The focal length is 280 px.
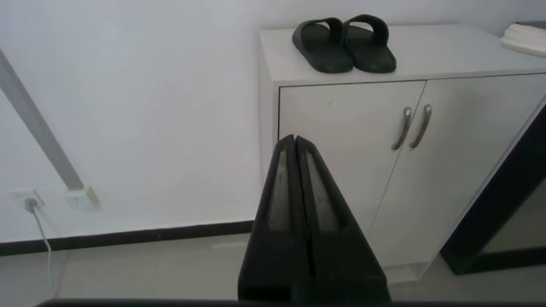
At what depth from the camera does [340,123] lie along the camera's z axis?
43.0cm

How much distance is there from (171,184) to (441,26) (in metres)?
0.786

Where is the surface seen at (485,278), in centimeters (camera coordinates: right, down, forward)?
(69.6, 39.7, 89.1)

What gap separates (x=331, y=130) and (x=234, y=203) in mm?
527

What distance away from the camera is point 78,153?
69.8 cm

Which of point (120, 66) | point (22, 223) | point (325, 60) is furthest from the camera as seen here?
point (22, 223)

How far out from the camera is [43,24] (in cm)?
53.0

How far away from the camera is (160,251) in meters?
0.907

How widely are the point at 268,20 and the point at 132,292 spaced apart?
2.728 ft

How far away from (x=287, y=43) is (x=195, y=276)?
731 mm

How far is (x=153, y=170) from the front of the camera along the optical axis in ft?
2.489

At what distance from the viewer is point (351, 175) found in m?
0.510

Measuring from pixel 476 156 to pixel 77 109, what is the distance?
0.850 m

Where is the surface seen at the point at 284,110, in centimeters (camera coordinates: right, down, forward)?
(1.9, -6.5, 39.9)

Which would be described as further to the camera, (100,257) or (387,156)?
(100,257)

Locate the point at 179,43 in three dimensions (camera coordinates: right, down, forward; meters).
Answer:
(-0.191, -0.234, 0.578)

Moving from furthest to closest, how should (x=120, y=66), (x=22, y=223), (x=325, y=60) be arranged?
(x=22, y=223) → (x=120, y=66) → (x=325, y=60)

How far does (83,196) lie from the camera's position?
75.4 centimetres

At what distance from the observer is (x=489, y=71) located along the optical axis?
0.413 m

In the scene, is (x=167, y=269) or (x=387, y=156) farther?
(x=167, y=269)

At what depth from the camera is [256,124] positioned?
71.0 cm

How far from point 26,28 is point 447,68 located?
0.747m
